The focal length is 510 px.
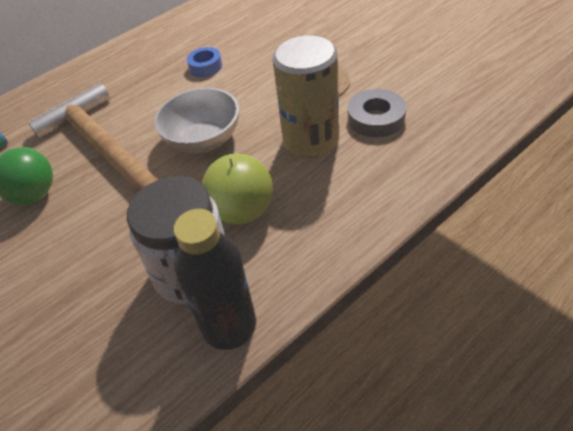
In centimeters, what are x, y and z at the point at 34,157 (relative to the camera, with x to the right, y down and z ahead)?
(-28.1, -6.4, 53.9)

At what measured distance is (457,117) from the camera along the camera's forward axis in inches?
23.73

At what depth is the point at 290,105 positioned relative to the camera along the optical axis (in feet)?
1.721

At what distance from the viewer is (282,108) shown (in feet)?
1.765

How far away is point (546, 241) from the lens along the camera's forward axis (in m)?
1.343

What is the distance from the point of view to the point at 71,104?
65.0 centimetres

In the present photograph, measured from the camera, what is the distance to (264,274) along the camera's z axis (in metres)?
0.486

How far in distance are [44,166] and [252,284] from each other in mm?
274

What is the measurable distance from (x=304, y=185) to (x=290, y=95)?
0.099 meters

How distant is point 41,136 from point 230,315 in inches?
16.09

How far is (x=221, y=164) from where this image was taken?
1.616ft

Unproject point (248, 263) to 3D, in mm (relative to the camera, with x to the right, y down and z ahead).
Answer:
(-37, 46, 496)

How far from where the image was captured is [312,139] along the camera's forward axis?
0.554m

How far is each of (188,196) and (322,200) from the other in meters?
0.166
